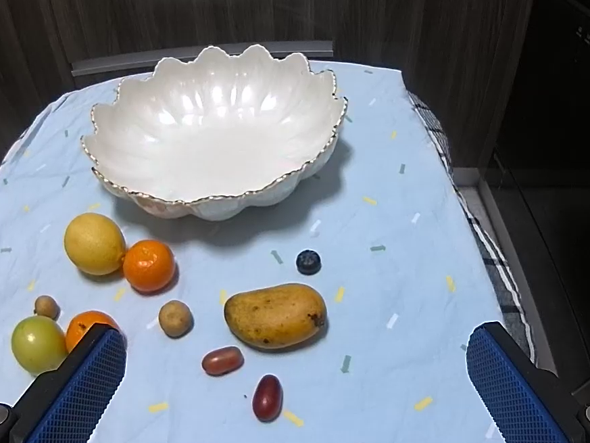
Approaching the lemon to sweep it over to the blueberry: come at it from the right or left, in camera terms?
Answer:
left
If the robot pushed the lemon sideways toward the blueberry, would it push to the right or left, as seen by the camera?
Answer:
right
